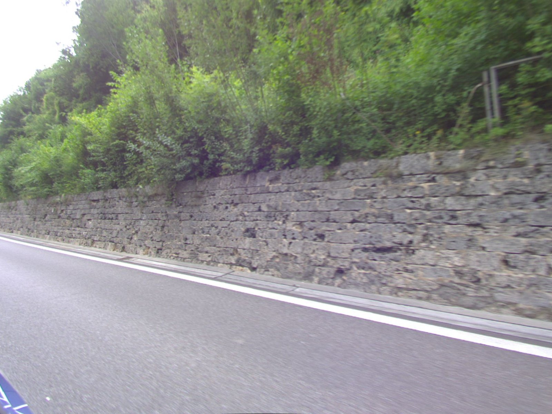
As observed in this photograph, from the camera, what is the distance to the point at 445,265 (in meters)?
5.08

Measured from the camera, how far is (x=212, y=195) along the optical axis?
29.6ft

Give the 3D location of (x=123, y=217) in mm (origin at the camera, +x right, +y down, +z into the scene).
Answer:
(-5382, 375, 12005)

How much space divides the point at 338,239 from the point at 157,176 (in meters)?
6.97

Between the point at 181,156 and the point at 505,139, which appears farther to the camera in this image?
the point at 181,156

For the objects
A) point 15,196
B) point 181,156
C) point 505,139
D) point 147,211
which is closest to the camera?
point 505,139

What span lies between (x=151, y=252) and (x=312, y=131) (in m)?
6.03

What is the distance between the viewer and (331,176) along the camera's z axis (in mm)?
6768

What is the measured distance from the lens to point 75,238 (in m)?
14.6

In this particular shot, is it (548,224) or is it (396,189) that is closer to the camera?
(548,224)

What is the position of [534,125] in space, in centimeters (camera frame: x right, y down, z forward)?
(383, -118, 522)

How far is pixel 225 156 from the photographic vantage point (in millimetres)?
9599

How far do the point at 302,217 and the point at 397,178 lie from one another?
1991mm

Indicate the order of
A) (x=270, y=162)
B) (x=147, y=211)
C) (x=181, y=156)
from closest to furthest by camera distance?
(x=270, y=162), (x=181, y=156), (x=147, y=211)

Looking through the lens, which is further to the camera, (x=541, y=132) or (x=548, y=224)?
(x=541, y=132)

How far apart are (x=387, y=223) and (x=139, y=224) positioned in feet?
27.1

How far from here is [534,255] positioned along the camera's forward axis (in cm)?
454

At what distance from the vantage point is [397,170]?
19.5 ft

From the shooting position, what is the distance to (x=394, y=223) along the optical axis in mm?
5789

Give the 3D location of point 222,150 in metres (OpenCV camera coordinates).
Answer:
(-1.38, -1.41, 8.72)

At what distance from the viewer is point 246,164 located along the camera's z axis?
8.20m

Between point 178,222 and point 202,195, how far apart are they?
1202 millimetres

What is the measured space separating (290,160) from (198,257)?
11.3 feet
